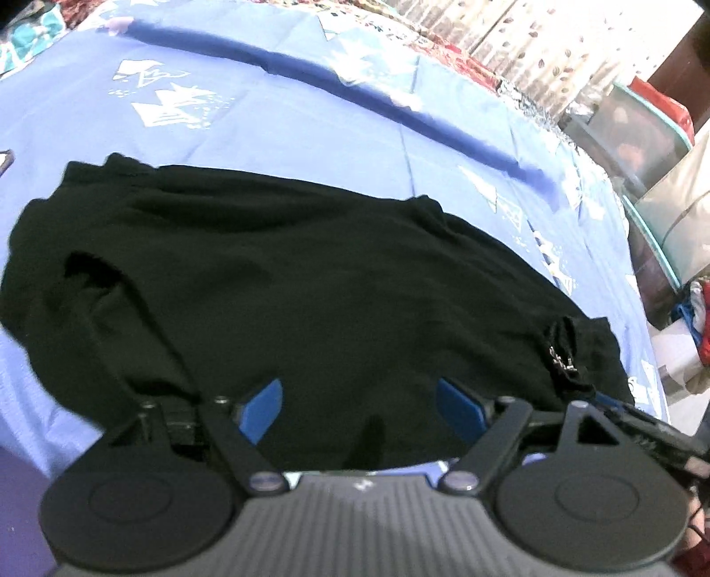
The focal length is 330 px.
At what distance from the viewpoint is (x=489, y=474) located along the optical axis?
0.060 m

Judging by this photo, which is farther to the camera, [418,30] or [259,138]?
[418,30]

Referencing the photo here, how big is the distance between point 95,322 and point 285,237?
0.493 ft

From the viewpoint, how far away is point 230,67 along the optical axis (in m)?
0.387

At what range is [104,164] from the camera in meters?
0.176

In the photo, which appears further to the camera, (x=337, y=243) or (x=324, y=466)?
(x=337, y=243)

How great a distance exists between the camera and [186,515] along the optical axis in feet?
0.149

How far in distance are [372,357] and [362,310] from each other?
37 mm

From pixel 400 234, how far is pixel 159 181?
21.5 cm

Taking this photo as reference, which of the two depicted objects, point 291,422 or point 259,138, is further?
point 259,138

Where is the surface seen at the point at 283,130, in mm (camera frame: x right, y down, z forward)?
(-93, -203, 340)

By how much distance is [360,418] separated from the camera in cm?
18.9

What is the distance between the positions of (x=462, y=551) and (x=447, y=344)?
0.219 meters

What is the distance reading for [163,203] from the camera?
0.614 ft

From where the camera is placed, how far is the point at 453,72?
543mm

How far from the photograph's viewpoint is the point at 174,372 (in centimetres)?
14.5

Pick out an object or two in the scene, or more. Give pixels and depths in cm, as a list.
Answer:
- blue patterned bedsheet [274, 115]: 35.2 cm
- curtain [510, 39]: 90.9 cm
- metal clasp [561, 355]: 32.2 cm
- black pants [311, 284]: 22.6 cm

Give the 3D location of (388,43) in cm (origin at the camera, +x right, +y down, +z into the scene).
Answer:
(4.9, -50.8, 49.3)
